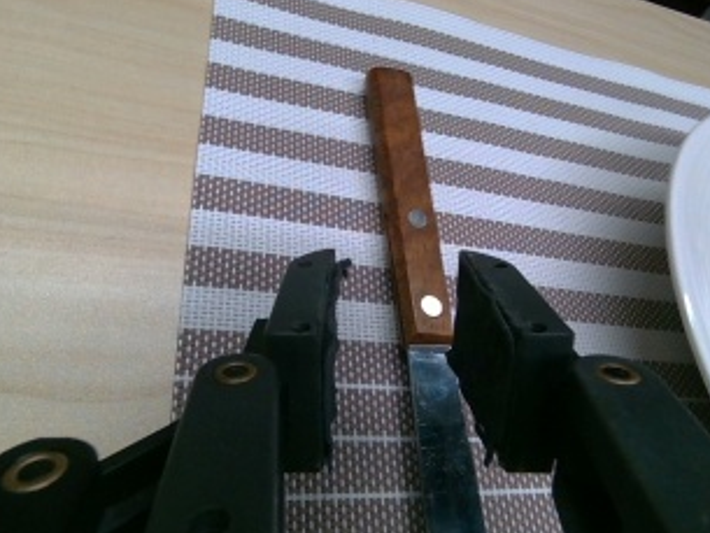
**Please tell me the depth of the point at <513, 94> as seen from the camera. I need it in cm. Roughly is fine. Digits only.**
20

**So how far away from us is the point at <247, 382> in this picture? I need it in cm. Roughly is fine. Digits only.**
7

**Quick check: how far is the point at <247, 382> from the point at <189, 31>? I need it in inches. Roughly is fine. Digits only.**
6

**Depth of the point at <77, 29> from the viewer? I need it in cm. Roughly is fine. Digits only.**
15

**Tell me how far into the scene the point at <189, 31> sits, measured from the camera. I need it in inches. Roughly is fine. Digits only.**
7

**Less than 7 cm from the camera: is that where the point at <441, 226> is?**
no

